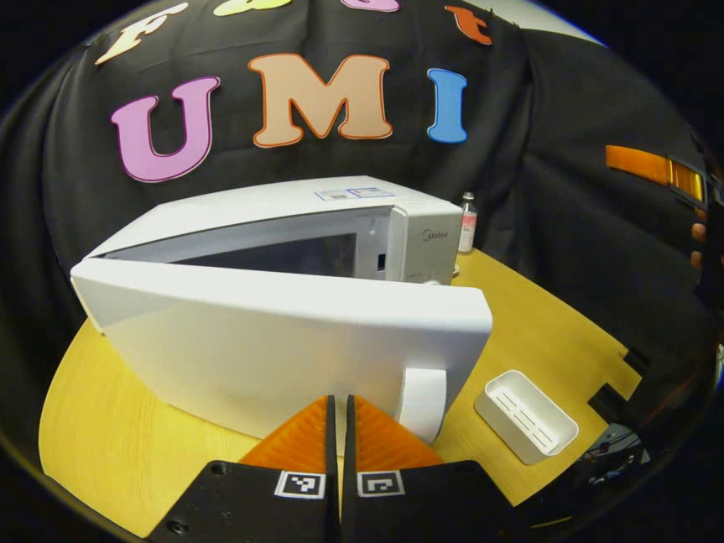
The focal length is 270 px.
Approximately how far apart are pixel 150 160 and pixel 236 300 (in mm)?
653

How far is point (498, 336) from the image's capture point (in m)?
0.409

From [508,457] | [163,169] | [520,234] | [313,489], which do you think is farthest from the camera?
[520,234]

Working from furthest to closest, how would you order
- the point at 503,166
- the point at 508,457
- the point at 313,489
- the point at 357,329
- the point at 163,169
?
1. the point at 503,166
2. the point at 163,169
3. the point at 508,457
4. the point at 357,329
5. the point at 313,489

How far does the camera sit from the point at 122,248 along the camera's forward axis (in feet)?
0.577

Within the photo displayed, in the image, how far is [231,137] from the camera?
50.4 cm

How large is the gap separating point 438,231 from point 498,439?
11.37 inches

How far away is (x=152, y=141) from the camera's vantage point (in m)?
0.428

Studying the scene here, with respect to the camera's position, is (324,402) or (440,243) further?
(440,243)

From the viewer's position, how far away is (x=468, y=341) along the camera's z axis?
11.6cm

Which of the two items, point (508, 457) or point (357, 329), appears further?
point (508, 457)

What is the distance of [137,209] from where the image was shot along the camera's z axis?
0.492m

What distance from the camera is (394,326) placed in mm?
113

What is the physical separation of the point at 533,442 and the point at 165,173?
86.9cm

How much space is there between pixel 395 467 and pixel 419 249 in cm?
22.8

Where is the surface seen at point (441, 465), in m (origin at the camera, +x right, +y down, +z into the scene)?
(0.029, 0.072, 0.064)

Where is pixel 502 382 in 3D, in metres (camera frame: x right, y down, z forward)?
(0.196, 0.167, 0.302)

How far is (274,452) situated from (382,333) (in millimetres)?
74

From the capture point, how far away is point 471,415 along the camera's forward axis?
271 mm

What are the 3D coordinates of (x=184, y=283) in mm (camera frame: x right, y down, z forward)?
(-94, 6, 120)

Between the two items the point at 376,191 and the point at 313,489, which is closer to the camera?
the point at 313,489

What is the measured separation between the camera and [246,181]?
0.573 meters
